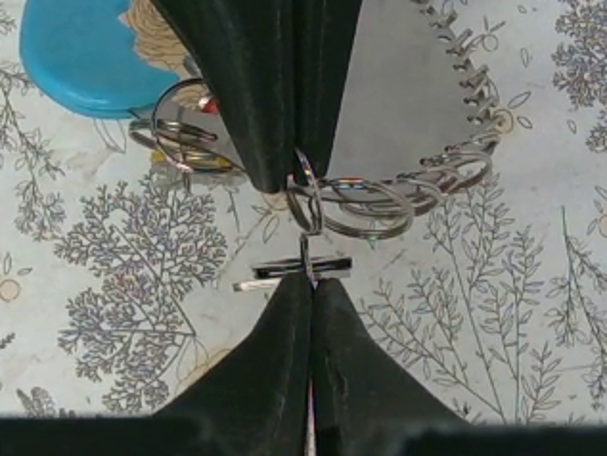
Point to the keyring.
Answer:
(357, 196)

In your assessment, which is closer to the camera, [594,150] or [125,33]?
[125,33]

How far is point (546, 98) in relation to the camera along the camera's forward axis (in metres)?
0.289

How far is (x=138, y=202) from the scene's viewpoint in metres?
0.272

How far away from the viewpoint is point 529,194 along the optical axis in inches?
11.24

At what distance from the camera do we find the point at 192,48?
0.138 metres

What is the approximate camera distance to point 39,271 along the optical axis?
268 millimetres

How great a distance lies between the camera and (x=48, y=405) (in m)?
0.265

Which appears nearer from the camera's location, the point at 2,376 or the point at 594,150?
the point at 2,376

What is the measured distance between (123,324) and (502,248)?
0.143 meters

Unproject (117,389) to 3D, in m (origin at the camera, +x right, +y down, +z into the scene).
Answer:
(-0.065, 0.057, 0.267)

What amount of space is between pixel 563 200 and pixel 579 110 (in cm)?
3.6

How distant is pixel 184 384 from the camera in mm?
269

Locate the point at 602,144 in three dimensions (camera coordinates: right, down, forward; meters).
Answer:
(0.117, -0.033, 0.289)

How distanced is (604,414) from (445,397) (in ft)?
0.203

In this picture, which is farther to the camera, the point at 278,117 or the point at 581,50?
the point at 581,50

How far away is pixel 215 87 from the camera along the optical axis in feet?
0.442

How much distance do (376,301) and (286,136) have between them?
0.157m
